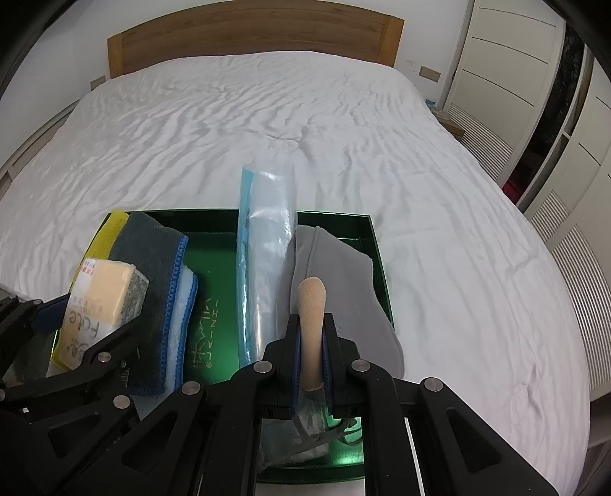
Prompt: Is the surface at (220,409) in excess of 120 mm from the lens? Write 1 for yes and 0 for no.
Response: 0

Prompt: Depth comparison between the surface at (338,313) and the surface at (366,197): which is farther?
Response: The surface at (366,197).

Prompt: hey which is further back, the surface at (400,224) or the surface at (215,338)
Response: The surface at (400,224).

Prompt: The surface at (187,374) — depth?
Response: About 146 mm.

